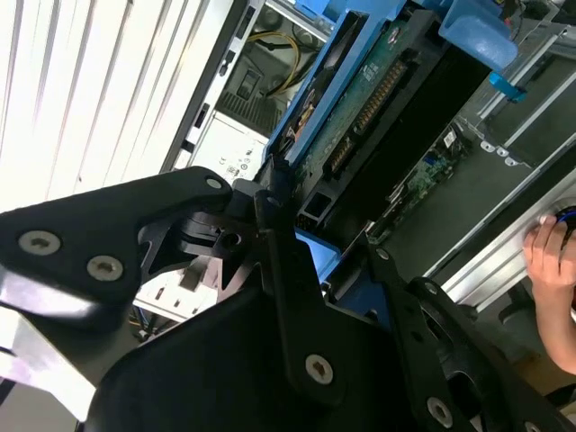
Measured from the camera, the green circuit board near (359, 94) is 12.0 cm away.
